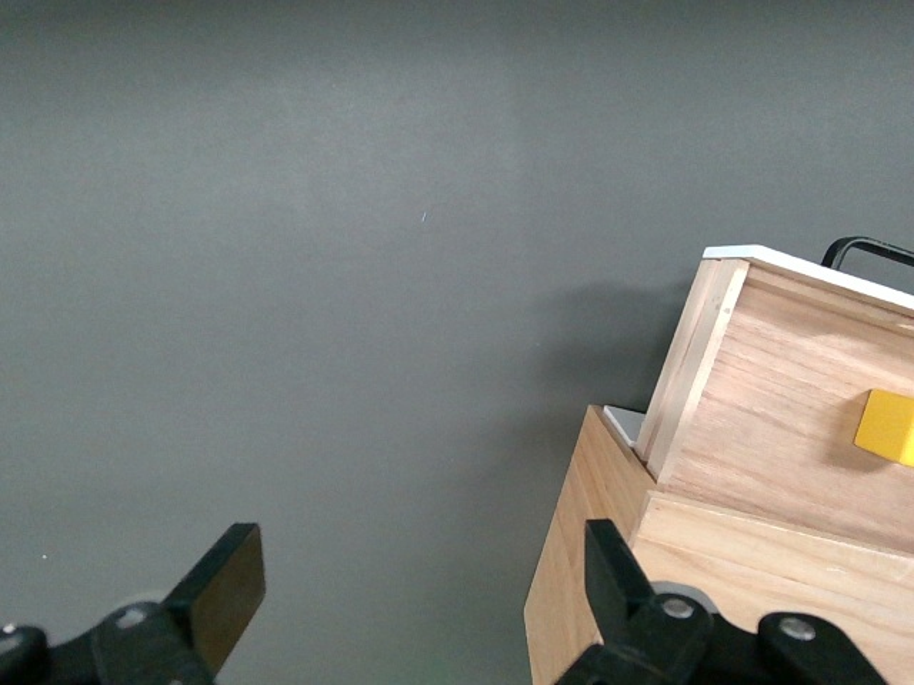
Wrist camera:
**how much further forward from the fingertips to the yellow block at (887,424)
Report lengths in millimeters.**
Close to 262 mm.

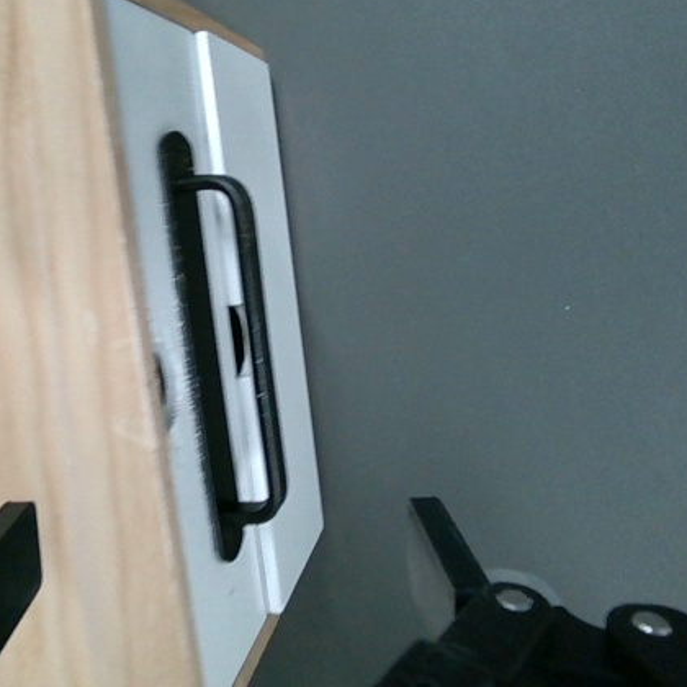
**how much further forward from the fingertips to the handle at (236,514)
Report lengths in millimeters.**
Close to 141 mm.

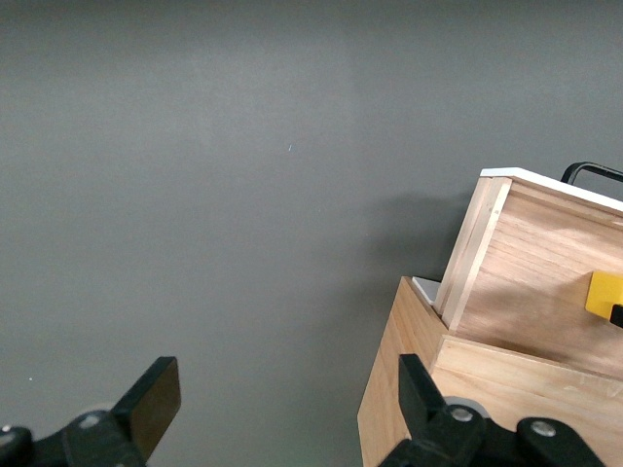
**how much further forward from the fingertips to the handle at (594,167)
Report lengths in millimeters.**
Close to 246 mm.

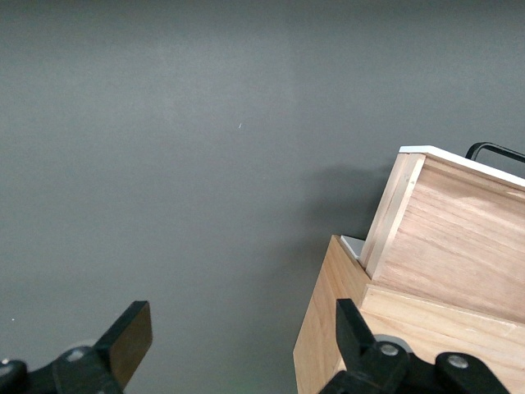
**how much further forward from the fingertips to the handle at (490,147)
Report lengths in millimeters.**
Close to 255 mm.

